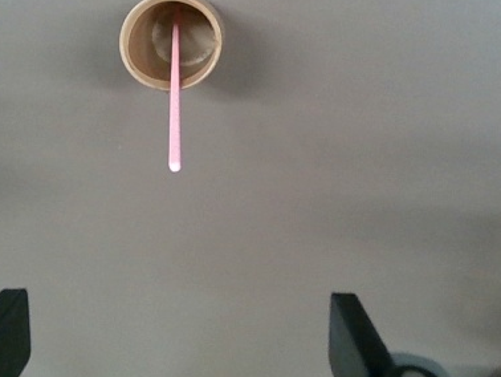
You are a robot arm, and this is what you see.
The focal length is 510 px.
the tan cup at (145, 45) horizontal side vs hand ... left
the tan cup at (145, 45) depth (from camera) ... 19 inches
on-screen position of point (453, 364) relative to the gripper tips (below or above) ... below
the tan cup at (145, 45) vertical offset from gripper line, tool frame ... up by 4 inches
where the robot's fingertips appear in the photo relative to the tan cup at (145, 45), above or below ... below
